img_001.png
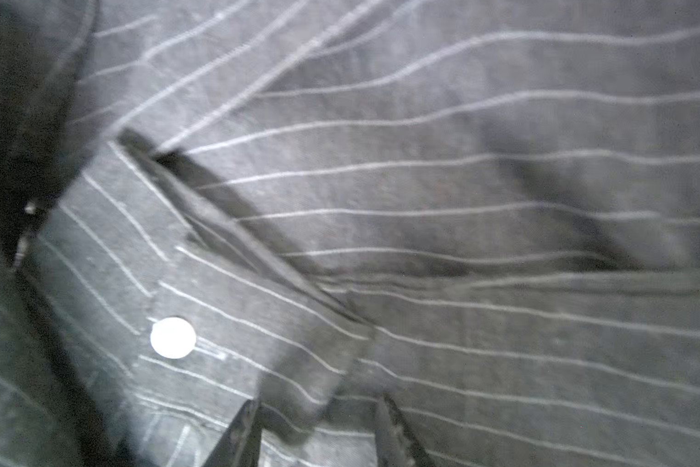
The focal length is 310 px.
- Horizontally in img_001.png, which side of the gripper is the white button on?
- left
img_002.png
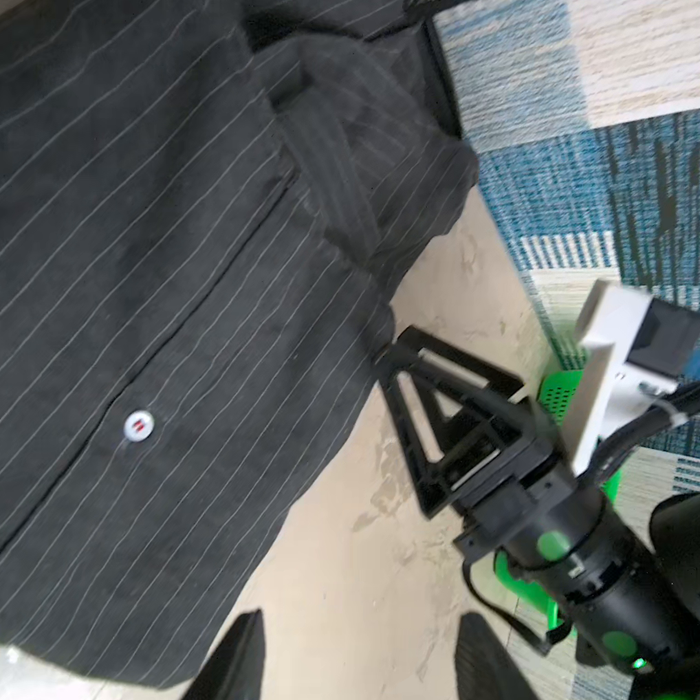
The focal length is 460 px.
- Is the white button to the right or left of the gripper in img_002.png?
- left
